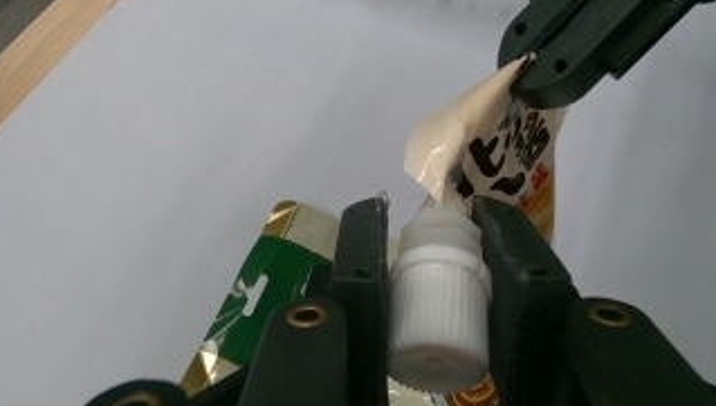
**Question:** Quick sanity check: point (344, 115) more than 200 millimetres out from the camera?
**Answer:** Yep

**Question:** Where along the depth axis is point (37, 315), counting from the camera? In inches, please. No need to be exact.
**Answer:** 12 inches

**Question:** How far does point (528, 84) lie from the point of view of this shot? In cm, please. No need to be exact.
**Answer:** 11 centimetres

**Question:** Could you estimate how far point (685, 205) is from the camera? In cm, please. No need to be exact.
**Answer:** 27 centimetres

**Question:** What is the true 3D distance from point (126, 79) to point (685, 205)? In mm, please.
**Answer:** 394 millimetres

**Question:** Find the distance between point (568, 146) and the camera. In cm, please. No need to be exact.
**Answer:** 30 centimetres

